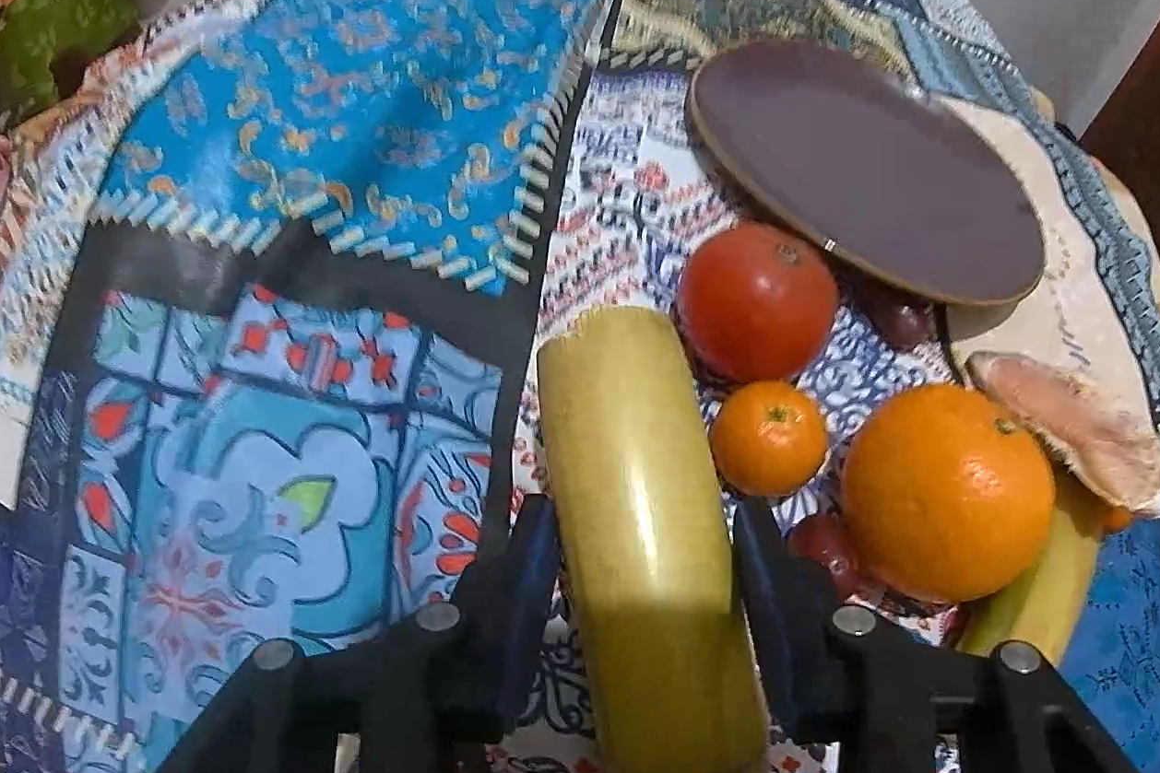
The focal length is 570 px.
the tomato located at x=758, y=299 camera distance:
15.6 cm
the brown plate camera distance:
25.2 cm
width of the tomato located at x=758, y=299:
4.7 cm
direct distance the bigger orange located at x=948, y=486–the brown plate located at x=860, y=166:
18.3 cm
